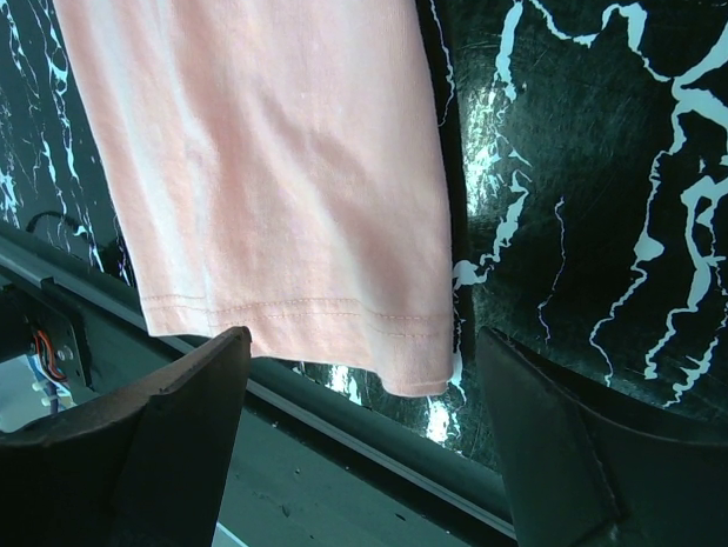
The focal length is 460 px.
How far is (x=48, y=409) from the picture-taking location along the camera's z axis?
0.500m

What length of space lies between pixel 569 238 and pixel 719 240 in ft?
0.120

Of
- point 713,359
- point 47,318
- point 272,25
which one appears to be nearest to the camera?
point 713,359

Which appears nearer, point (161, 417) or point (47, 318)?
point (161, 417)

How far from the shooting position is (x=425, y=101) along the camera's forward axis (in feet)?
0.470

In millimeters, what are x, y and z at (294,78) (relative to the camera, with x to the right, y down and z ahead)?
(-26, -73, 173)

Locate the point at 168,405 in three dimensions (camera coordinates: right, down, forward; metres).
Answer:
(-0.038, 0.026, 0.089)

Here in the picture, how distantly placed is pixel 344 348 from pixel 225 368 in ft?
0.258

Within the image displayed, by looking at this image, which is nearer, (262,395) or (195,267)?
(195,267)

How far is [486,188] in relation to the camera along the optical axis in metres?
0.149

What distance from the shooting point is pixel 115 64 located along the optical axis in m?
0.229

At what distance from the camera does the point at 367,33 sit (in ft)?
0.482

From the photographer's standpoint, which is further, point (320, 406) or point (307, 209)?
point (320, 406)

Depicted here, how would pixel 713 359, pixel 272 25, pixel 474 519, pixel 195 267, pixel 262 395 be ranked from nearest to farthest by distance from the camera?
pixel 713 359, pixel 272 25, pixel 474 519, pixel 195 267, pixel 262 395

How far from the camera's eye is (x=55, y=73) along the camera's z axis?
28.6 cm

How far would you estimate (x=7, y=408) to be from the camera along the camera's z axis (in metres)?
0.613

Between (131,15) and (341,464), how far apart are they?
0.241 meters

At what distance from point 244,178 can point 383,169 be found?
0.223 ft

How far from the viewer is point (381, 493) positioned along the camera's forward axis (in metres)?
0.223

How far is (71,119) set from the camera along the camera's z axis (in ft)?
0.958

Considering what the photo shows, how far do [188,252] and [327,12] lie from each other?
141 millimetres

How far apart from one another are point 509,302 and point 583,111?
63mm

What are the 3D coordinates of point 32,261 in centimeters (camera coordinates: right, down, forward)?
(-32.1, -1.1, 44.3)
